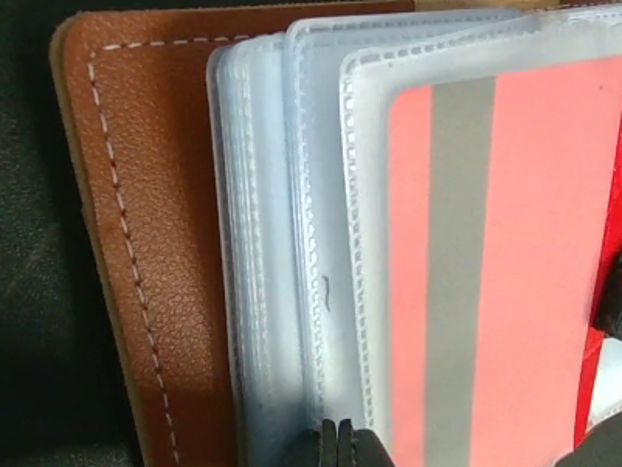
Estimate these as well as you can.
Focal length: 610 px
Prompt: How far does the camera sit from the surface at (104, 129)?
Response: about 7.0 centimetres

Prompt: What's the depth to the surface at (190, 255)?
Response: about 7.8 centimetres

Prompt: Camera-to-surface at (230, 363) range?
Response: about 8.4 centimetres

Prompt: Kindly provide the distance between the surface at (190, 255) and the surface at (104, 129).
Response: about 1.8 centimetres

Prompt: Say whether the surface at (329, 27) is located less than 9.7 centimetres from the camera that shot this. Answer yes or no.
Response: yes

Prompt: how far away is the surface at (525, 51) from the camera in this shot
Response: about 8.7 centimetres

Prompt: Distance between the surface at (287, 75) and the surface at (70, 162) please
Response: about 2.9 centimetres

